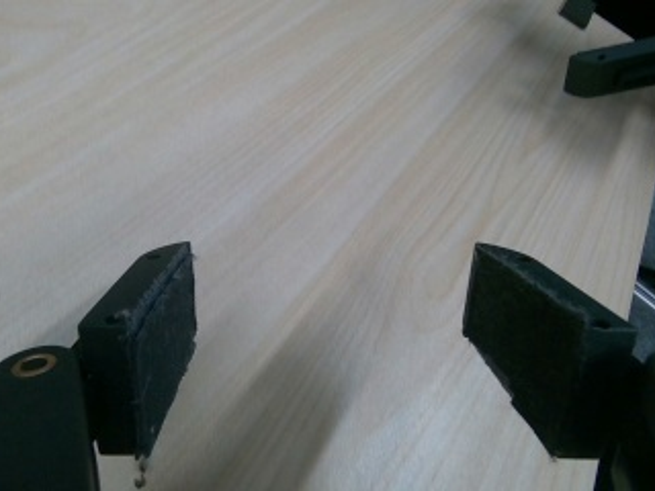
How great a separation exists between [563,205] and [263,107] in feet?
0.468

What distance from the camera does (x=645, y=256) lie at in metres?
1.279

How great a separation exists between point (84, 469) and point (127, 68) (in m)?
0.152

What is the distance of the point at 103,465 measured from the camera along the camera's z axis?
0.292 feet

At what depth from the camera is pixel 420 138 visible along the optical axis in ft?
0.650

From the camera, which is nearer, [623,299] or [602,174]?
[623,299]

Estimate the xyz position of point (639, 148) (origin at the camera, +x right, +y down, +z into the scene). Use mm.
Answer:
(175, -55, 263)

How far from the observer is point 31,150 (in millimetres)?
128

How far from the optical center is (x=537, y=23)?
30.1 centimetres

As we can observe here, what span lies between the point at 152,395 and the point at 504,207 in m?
0.167

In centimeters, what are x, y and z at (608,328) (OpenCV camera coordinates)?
(4.1, 1.2, 6.8)

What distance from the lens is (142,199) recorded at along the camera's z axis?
0.134 metres

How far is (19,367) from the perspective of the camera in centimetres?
6.0

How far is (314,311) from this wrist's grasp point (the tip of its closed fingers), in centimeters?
2.6

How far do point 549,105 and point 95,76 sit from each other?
0.227 meters

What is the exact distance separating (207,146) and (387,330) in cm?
8.8

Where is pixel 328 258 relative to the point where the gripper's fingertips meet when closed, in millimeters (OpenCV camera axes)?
(-1, -3, 34)

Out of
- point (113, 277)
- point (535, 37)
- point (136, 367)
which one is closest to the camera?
point (136, 367)

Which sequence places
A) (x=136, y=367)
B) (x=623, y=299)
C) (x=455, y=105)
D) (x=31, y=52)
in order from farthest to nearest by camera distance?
(x=455, y=105) > (x=623, y=299) > (x=31, y=52) > (x=136, y=367)

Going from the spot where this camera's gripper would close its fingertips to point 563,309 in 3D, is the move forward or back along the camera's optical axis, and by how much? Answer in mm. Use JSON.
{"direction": "back", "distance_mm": 40}

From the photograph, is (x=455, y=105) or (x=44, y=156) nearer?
(x=44, y=156)

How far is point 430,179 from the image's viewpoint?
0.187 metres

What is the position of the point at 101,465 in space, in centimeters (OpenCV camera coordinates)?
(-4.7, 4.6, 8.9)

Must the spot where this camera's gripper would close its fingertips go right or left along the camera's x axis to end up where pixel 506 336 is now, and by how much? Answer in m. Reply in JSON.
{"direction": "right", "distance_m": 0.034}

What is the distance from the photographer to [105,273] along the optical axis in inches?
4.66

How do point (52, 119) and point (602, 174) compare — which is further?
point (602, 174)

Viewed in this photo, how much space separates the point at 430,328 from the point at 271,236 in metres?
0.060
